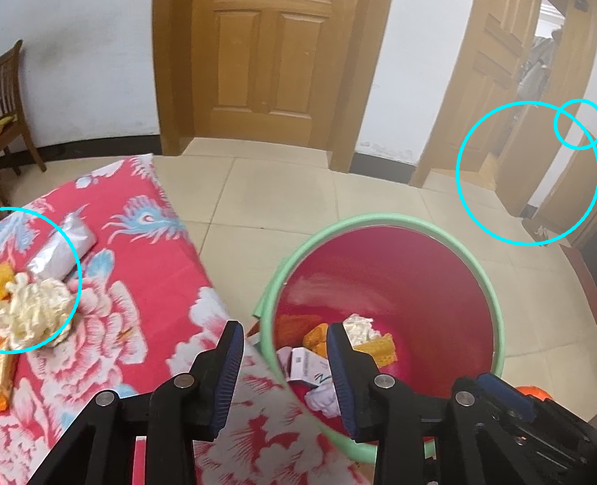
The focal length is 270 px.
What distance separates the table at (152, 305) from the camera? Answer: Approximately 17.4 centimetres
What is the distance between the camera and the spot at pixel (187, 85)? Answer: Approximately 116.2 centimetres
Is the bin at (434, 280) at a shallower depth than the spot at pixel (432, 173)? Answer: Yes
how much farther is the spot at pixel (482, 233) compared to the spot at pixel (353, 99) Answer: Approximately 16.9 centimetres
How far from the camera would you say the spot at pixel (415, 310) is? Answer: Approximately 36.2 centimetres
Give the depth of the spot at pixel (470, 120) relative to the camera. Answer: Approximately 139.5 centimetres
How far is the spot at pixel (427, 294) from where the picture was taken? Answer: Approximately 32.9 centimetres
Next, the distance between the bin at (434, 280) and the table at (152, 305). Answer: Approximately 30.9 centimetres
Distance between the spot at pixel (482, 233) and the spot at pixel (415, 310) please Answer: Approximately 122.9 centimetres
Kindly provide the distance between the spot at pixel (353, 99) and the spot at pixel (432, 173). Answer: Approximately 79.8 centimetres
